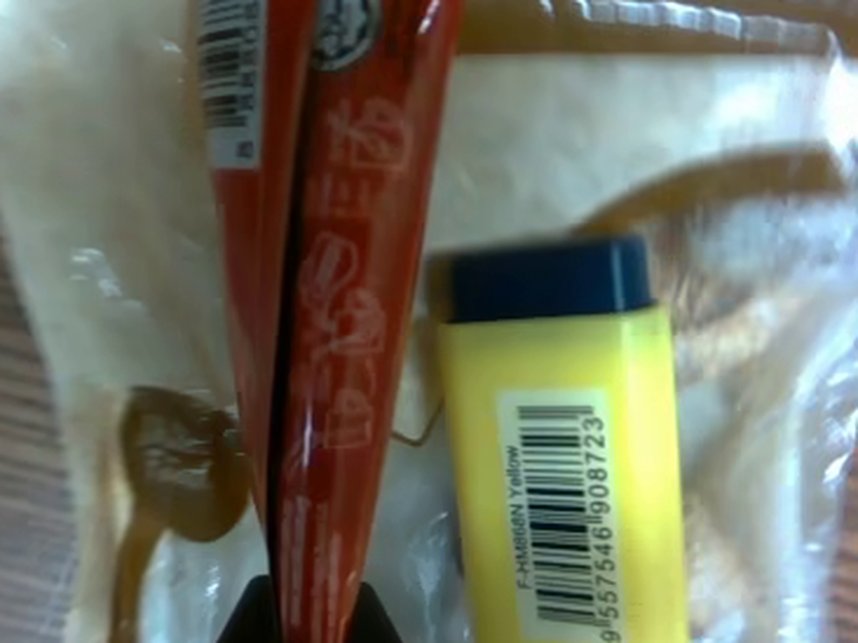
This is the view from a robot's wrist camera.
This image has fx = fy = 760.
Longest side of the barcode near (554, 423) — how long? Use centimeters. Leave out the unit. 2.8
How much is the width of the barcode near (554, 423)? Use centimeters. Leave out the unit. 1.1
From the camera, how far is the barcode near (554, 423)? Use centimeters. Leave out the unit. 8.3
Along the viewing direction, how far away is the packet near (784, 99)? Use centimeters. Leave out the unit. 10.3
